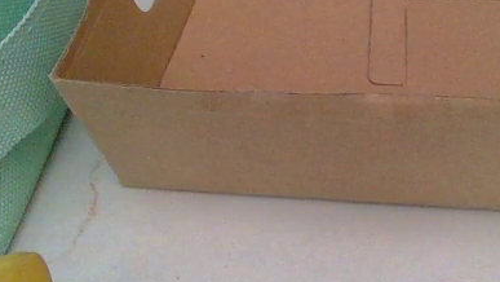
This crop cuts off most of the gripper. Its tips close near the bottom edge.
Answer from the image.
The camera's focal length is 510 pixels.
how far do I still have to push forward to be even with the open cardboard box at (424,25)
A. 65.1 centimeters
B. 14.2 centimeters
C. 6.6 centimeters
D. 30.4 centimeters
B.
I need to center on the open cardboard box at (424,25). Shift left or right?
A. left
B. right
B.
